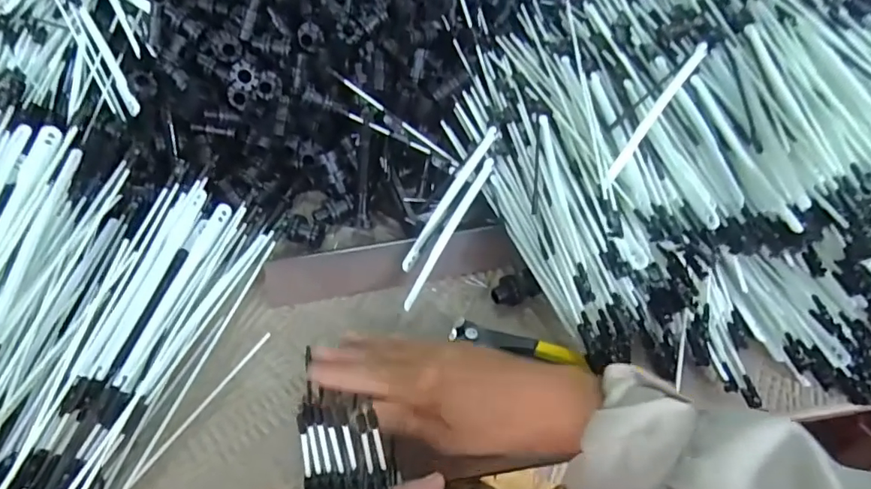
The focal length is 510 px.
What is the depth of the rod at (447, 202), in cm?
41.6
